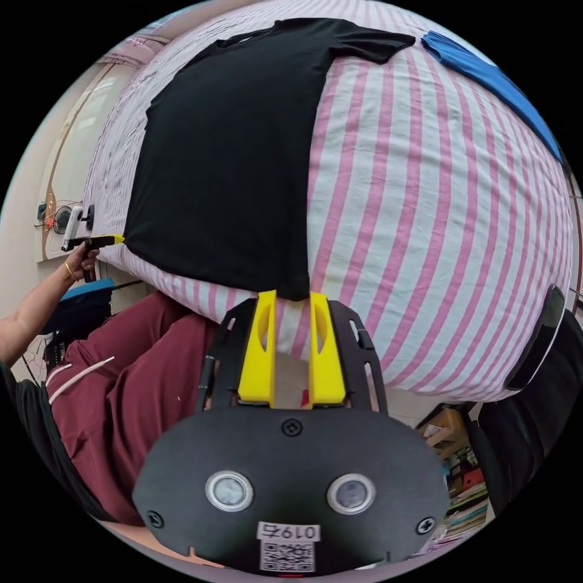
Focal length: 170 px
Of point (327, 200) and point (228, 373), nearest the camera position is point (228, 373).
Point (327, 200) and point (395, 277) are 11.0 centimetres apart.
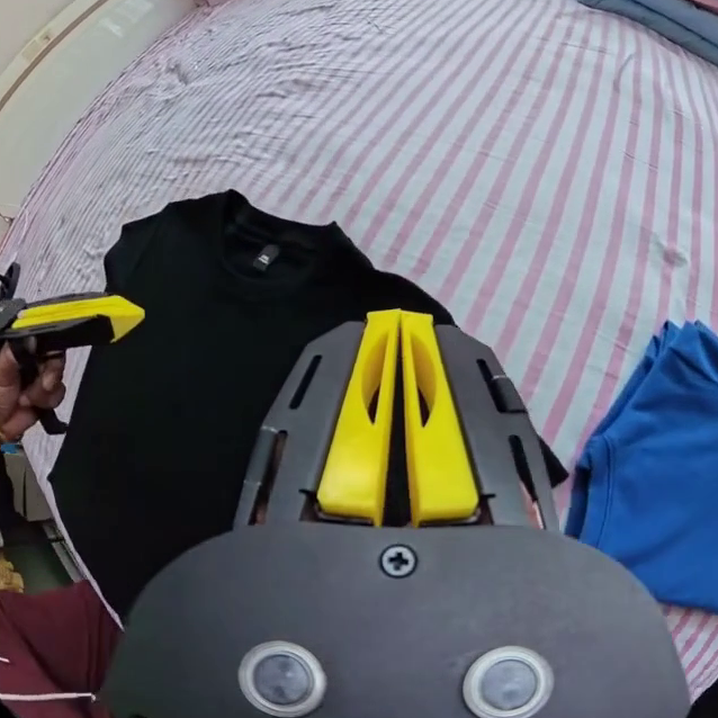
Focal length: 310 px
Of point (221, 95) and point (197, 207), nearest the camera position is point (197, 207).
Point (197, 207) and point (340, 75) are 37.0 centimetres apart.
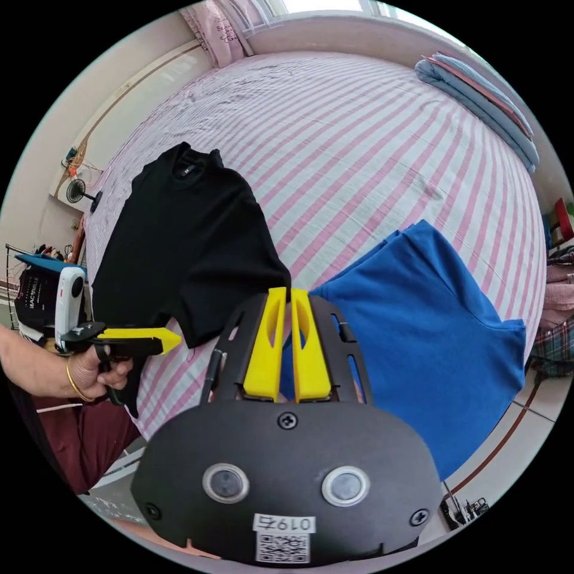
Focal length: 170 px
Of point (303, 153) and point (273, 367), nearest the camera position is point (273, 367).
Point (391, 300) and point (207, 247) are 28.0 centimetres apart.
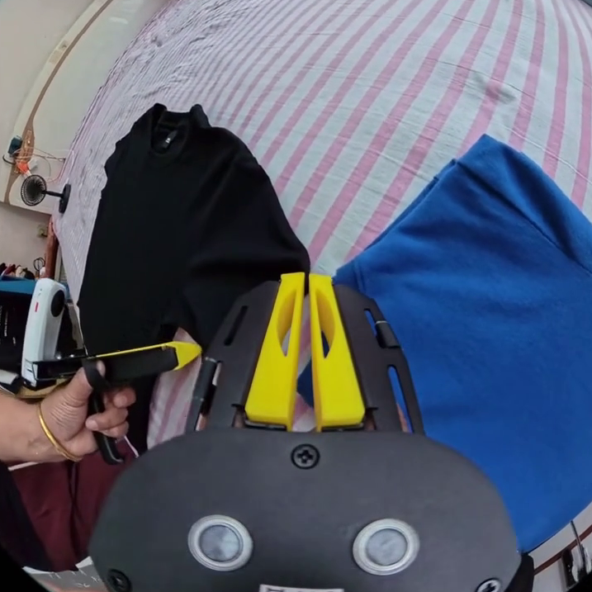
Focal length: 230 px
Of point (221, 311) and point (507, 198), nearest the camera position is point (507, 198).
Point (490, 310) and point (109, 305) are 62.0 centimetres apart.
